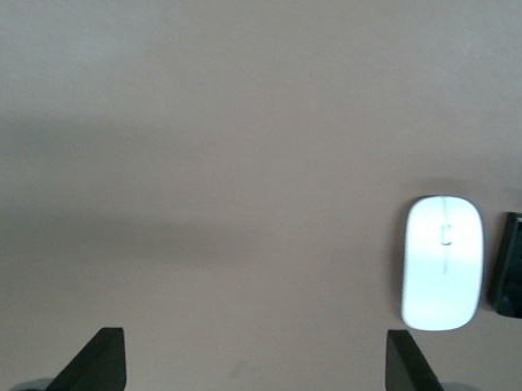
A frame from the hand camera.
Prompt: how wide would u say the mouse at (x=443, y=262) is
Use metres.
Response: 0.060

Prompt: what is distance of the mouse at (x=443, y=262) to the camera
Use metres.
Response: 0.333

Prompt: Please, the length of the mouse at (x=443, y=262) (metres)?
Response: 0.107

